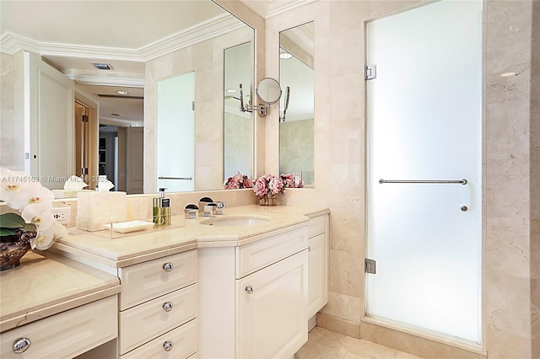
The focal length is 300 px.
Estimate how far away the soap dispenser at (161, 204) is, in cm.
141.8
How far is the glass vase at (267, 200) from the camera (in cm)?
228.3
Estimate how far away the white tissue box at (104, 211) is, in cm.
125.1
